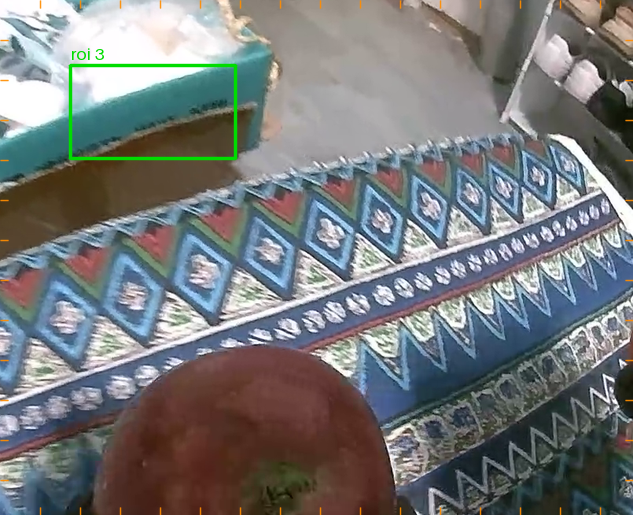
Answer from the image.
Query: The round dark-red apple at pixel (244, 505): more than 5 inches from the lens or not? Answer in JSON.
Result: {"result": false}
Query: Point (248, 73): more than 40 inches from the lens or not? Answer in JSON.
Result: {"result": false}
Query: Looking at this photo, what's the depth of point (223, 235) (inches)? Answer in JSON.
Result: {"result_in": 9.6}
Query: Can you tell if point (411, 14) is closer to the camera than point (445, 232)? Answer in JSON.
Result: {"result": false}
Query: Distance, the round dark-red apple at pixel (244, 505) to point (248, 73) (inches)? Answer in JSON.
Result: {"result_in": 16.5}
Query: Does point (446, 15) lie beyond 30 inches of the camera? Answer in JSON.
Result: {"result": true}
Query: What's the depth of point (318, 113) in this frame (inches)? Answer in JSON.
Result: {"result_in": 39.9}
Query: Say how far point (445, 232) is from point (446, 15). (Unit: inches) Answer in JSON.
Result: {"result_in": 59.8}
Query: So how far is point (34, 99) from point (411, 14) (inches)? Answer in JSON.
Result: {"result_in": 58.9}
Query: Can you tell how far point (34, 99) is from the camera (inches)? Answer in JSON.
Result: {"result_in": 14.6}
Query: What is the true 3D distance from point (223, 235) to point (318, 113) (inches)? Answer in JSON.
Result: {"result_in": 32.6}
